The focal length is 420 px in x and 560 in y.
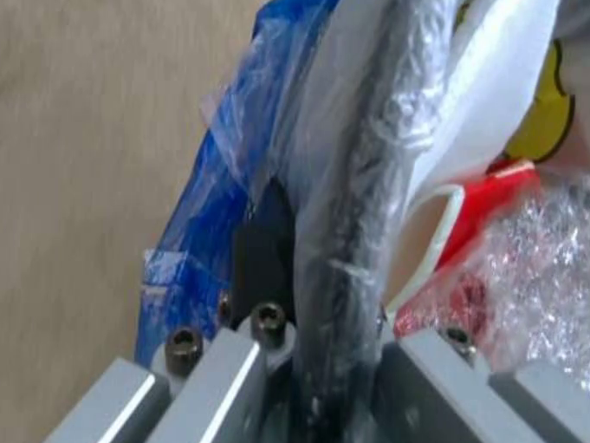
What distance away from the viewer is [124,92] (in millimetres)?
395

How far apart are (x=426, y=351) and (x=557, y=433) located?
2.2 cm

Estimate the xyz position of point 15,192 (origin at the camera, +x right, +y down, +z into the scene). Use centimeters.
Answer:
(-23.9, -1.8, 33.5)

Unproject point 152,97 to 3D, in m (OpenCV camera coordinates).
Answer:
(-0.143, -0.093, 0.409)

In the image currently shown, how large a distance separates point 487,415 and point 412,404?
1.5cm

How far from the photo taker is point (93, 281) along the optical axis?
35.6cm

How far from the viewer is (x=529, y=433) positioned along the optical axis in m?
0.07

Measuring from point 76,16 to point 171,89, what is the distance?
0.10m

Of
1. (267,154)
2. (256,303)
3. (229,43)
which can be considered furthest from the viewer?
(229,43)

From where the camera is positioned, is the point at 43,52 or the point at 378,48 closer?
the point at 378,48

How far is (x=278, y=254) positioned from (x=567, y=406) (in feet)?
0.21

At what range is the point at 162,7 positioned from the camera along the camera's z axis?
430 millimetres

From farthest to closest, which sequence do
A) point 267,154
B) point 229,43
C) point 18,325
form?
1. point 229,43
2. point 18,325
3. point 267,154

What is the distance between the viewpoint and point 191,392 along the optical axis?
74 millimetres

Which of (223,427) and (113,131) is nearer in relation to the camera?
(223,427)

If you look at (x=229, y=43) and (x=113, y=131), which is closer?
(x=113, y=131)

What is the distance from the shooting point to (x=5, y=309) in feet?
1.05

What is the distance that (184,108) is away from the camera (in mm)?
424

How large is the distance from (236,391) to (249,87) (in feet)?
0.28

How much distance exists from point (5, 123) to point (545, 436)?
405 mm

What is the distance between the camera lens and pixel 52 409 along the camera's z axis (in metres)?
0.33

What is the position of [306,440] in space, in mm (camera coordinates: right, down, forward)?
(2, 35, 92)

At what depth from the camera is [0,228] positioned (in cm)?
32.6
